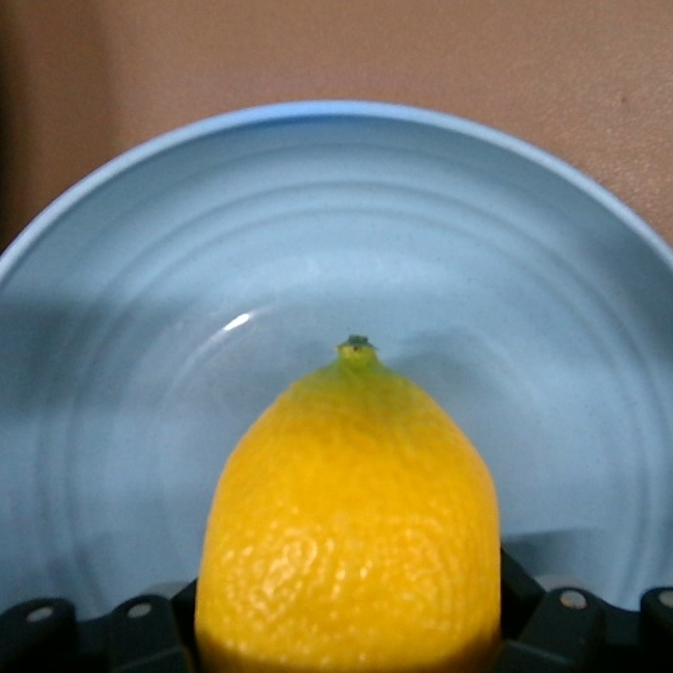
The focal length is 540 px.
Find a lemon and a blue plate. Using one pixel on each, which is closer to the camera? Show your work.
Lemon: at (351, 547), depth: about 8.8 cm
Blue plate: at (204, 269), depth: about 13.2 cm
Comparison: 8.8 < 13.2
Closer to the camera: lemon
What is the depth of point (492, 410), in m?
0.136
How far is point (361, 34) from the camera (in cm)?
13.3
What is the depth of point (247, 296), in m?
0.134
